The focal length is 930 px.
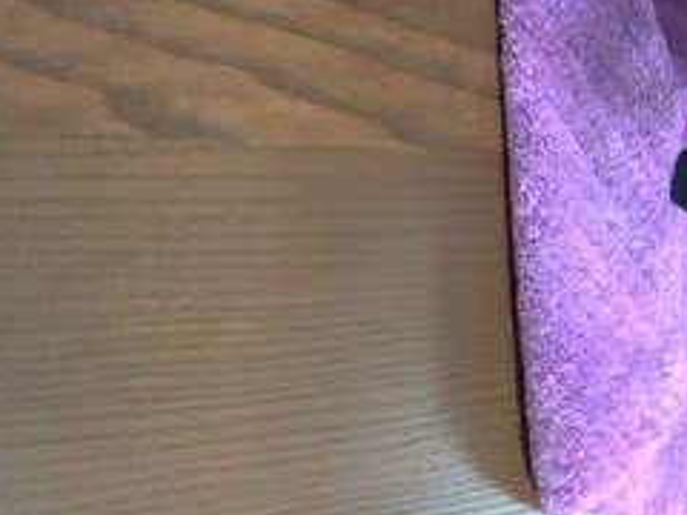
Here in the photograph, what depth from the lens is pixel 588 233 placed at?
13.26 inches

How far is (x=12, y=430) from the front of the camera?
0.233 meters

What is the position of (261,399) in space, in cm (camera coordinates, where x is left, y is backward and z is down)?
(2.5, -28.1, 4.3)

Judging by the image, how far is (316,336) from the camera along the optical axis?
0.289 m

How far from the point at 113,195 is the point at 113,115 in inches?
0.82

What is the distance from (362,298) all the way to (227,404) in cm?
5.5

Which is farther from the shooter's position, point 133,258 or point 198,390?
point 198,390

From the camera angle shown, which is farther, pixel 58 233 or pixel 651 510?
pixel 651 510

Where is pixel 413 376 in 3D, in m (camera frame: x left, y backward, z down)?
(-0.022, -0.318, 0.040)

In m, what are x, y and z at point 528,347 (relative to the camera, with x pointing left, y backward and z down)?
(-0.064, -0.343, 0.032)

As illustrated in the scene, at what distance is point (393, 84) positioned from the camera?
0.945 feet

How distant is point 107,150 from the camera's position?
0.235 meters

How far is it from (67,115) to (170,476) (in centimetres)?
10.8

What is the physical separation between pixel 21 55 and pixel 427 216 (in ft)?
0.468

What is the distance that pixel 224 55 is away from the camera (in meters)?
0.250

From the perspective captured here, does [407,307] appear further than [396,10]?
Yes

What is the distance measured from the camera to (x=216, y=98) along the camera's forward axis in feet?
0.825

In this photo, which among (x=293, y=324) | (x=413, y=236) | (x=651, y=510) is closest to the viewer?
(x=293, y=324)

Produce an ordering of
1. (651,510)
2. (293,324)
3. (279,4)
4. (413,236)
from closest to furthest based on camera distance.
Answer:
(279,4), (293,324), (413,236), (651,510)

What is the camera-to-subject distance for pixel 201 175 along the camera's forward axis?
25.3 cm

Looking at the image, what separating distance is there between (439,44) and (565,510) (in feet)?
0.603

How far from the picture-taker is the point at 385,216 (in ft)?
0.971

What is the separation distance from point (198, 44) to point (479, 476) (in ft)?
0.629
